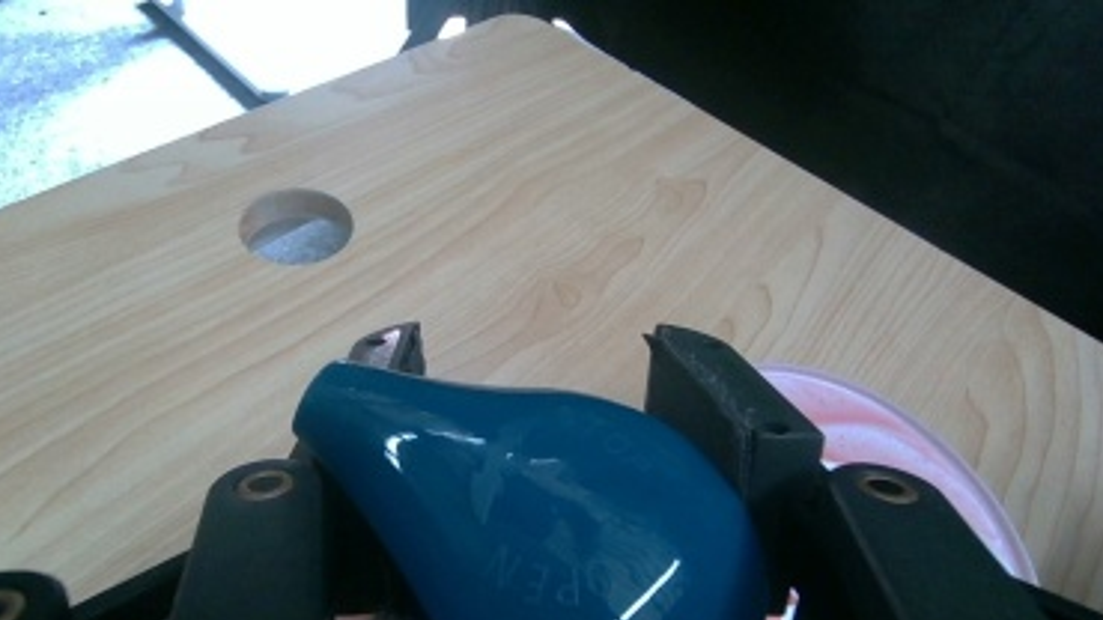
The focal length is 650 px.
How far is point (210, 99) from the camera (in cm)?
131.1
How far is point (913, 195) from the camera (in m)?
1.031
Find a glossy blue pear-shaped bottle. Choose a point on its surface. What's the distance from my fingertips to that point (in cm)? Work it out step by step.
Where the fingertips would meet: at (532, 401), depth ≈ 11.4 cm
Glossy blue pear-shaped bottle: at (558, 520), depth ≈ 7.3 cm
Forward = object depth - fingertip depth = 7.3 - 11.4 = -4.1 cm
Right of the fingertips ≈ 0.0 cm
Down from the fingertips ≈ 1.1 cm
Distance = sqrt(forward^2 + right^2 + down^2) = sqrt((-4.1)^2 + 0.0^2 + 1.1^2) = 4.2 cm
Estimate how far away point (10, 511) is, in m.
0.200
